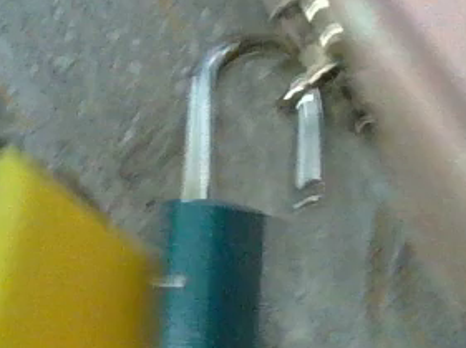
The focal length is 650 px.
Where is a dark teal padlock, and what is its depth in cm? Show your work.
Position in the image: (213, 257)
Opposite edges: (167, 215), (265, 223)
Span in the image = √((265 - 167)² + (223 - 215)²) = 98 px
Actual span ≈ 1.4 cm
Depth = focal length × actual span / span in the image = 650 × 1.4 / 98 = 9.3 cm
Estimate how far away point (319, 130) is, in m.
0.147
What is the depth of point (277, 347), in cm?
13.6
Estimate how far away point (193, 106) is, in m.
0.160
